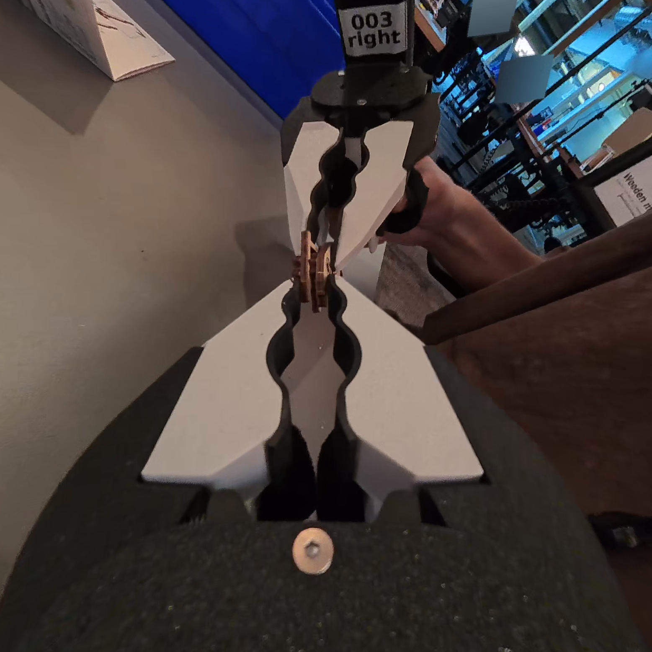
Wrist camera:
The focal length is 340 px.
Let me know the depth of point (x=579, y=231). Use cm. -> 327.1 cm
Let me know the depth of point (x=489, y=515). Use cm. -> 6.0 cm
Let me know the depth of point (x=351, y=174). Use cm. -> 21.5 cm
